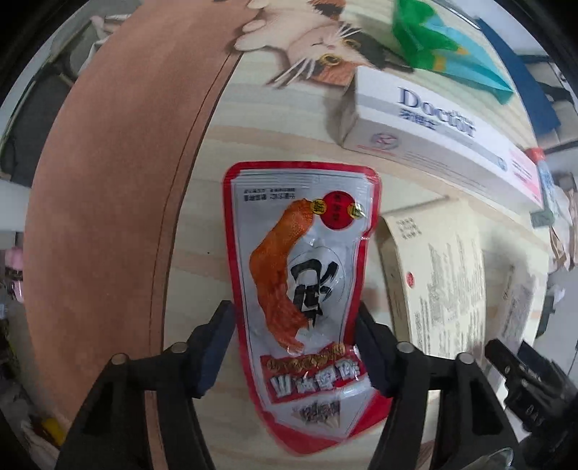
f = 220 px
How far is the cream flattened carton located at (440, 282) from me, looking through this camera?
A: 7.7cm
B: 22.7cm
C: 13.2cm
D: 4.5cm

C

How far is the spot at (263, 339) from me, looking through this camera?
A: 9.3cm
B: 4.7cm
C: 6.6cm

A

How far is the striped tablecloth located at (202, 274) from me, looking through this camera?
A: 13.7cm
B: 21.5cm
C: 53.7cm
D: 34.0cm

A

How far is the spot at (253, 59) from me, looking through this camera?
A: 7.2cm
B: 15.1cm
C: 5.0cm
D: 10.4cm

B

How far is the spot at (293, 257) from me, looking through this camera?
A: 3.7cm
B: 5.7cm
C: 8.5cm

C

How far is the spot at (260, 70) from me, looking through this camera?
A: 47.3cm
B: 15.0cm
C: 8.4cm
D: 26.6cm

B

